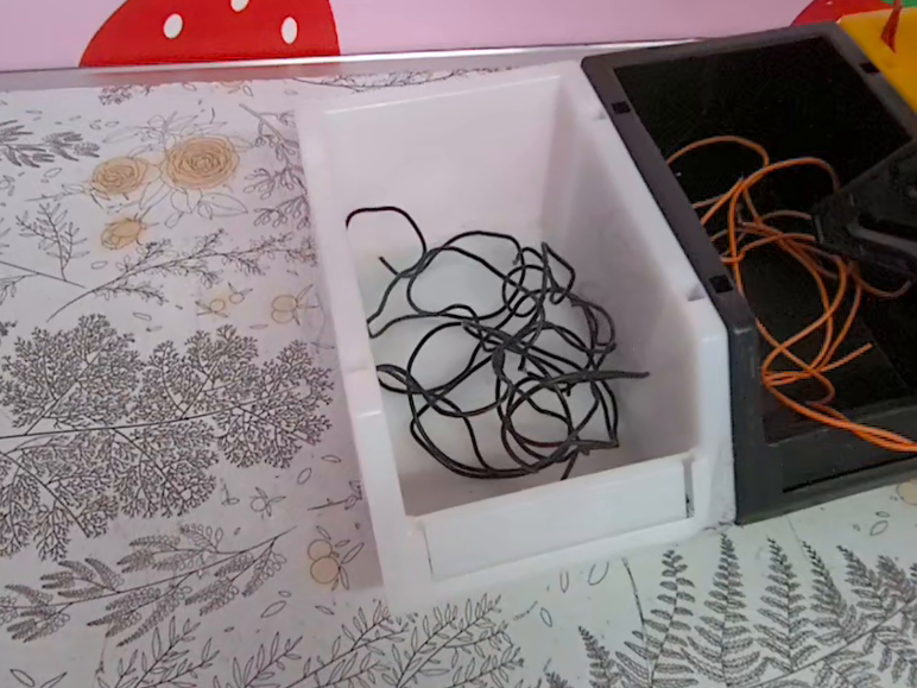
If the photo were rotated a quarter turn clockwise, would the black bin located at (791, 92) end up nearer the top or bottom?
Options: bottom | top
bottom

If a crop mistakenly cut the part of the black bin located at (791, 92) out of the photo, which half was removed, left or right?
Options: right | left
right

